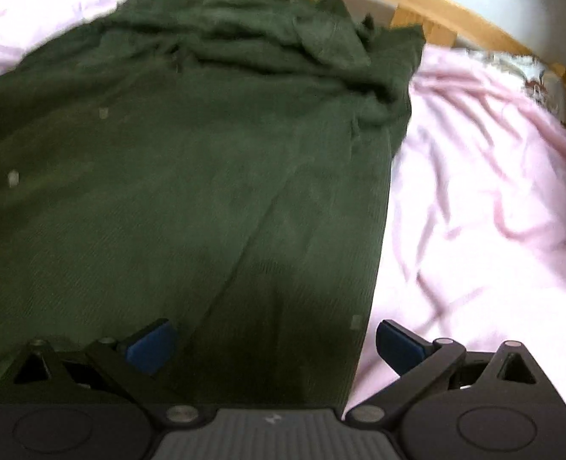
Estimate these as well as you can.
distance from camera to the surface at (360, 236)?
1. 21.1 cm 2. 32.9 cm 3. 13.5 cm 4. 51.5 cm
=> 1.
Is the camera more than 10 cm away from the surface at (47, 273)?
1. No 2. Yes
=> 2.
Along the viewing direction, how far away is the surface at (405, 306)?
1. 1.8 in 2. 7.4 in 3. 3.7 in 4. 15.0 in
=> 2.
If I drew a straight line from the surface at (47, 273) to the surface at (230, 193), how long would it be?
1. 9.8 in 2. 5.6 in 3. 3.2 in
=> 2.
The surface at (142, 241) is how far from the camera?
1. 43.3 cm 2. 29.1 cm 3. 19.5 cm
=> 3.
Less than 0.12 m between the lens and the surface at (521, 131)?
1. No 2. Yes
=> 1.
